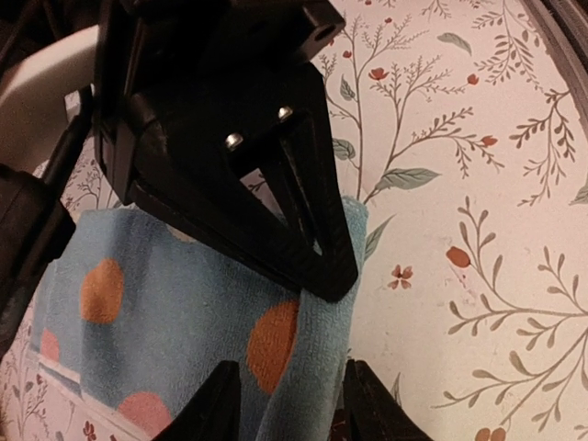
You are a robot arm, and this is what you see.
Relative to the hand, does the towel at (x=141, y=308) fall on the left or right? -> Left
What's the distance from my viewpoint to the towel, in inches? -> Around 6.3in
